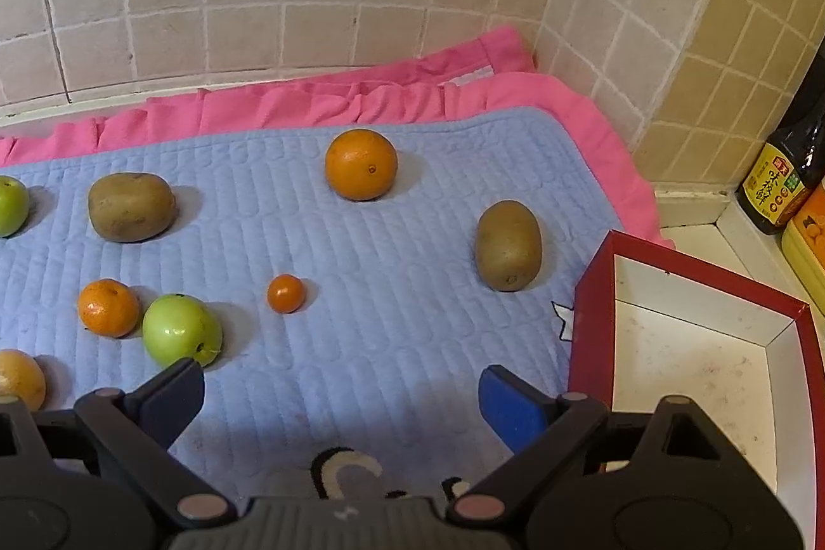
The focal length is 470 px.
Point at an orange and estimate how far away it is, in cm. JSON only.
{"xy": [360, 164], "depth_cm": 35.6}
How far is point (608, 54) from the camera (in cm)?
37.5
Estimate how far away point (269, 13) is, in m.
0.40
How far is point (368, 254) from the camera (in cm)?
34.5
